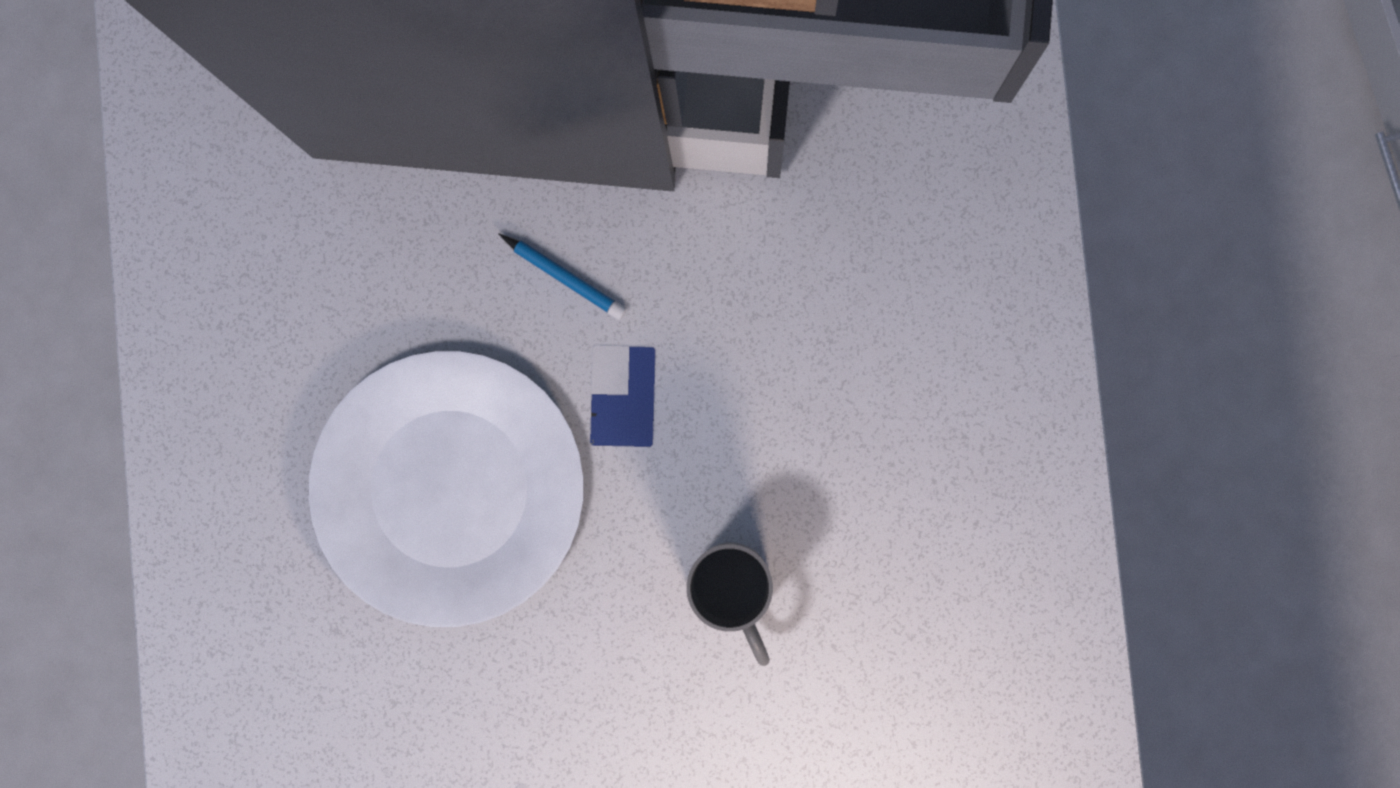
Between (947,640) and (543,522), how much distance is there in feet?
1.166

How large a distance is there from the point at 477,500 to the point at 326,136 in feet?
1.075

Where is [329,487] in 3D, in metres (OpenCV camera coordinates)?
(-0.314, 0.079, 1.423)

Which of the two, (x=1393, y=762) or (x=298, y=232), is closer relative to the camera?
(x=298, y=232)

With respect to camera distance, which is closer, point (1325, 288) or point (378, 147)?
point (378, 147)

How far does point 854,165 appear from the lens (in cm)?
144.8

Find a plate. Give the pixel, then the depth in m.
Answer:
(445, 489), 1.432 m

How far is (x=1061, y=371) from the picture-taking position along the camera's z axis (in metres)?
1.431

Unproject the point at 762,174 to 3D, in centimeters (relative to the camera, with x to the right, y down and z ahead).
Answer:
(5.3, -18.8, 143.6)

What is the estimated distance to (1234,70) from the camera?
6.878 ft

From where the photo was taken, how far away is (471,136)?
4.286ft

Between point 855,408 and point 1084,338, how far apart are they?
20.4 centimetres

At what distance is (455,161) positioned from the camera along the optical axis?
1412 millimetres

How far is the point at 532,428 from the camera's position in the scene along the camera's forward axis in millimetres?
1427

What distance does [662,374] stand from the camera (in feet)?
4.721

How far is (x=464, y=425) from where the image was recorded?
56.54 inches

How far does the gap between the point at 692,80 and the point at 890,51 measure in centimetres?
43.3

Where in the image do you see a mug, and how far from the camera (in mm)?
(732,592), 1420 mm
